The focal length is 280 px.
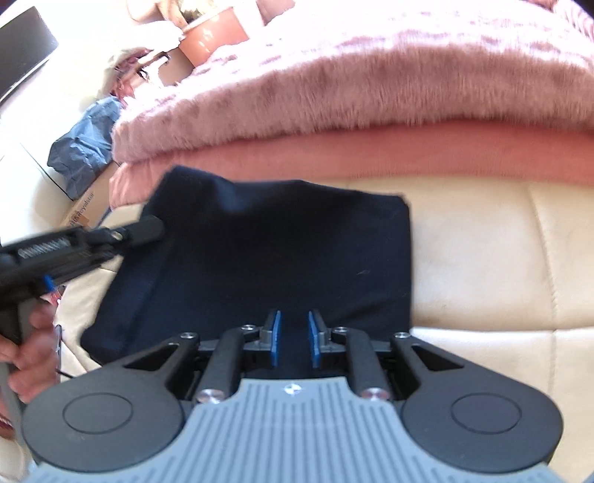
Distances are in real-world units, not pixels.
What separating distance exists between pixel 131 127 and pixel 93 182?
2.662 feet

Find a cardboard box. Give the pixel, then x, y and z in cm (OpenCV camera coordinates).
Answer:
(85, 211), at (-93.3, -16.8, 97.6)

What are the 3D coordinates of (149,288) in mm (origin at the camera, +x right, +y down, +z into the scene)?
(-98, 26, 169)

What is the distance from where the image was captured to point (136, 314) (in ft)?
0.53

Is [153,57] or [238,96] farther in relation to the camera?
[153,57]

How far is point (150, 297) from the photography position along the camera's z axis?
16.7cm

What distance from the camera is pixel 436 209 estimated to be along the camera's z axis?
0.22 meters

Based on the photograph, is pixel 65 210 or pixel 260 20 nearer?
pixel 65 210

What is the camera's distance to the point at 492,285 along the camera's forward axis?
0.533ft

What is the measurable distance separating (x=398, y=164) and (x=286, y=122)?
0.481 ft

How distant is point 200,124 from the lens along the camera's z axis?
0.37 metres

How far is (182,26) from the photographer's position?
121.5 cm

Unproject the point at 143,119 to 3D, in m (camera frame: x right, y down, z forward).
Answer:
(-0.277, -0.239, 0.416)

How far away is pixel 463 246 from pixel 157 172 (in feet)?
1.66

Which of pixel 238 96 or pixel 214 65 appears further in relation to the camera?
pixel 214 65

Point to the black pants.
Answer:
(281,256)

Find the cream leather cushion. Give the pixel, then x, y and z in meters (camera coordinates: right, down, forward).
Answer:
[482, 260], at (0.144, 0.008, 0.176)

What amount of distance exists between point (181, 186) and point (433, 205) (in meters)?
0.21

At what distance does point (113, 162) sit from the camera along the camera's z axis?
1.06 metres

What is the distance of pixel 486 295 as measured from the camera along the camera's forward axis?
0.530 feet
